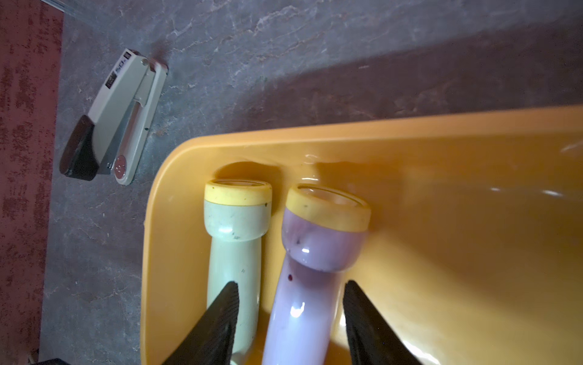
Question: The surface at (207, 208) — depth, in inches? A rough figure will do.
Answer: Depth: 5 inches.

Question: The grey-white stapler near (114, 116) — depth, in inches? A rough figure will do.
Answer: Depth: 9 inches.

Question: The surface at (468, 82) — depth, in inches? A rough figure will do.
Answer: Depth: 4 inches.

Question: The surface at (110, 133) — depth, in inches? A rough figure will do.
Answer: Depth: 9 inches.

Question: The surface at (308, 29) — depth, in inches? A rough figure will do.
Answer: Depth: 6 inches.

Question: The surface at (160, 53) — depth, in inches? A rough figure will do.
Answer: Depth: 10 inches.

